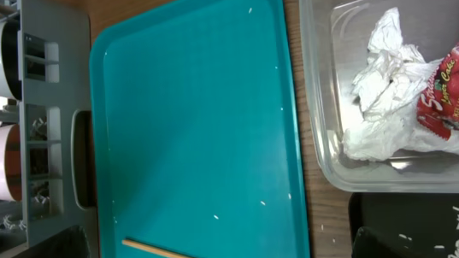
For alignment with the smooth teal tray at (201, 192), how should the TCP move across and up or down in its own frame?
Left by 0.9 inches, then down by 5.4 inches
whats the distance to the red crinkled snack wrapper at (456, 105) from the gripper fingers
8.2 inches
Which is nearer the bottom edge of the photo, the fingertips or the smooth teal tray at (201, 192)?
The fingertips
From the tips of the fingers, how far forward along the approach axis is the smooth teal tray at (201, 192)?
8.7 inches
